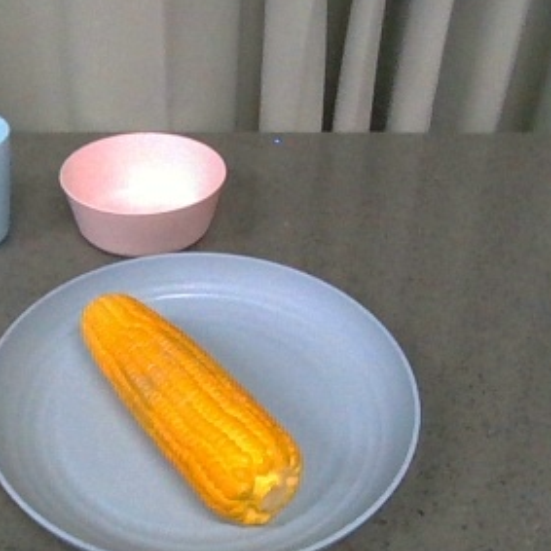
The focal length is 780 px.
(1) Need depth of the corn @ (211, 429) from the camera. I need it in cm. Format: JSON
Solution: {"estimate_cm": 35.4}
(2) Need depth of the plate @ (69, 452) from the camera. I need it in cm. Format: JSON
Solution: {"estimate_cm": 39.5}
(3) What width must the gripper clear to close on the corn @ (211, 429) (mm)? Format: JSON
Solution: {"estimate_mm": 48}
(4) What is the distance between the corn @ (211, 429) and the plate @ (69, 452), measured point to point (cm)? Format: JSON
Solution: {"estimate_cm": 8.4}
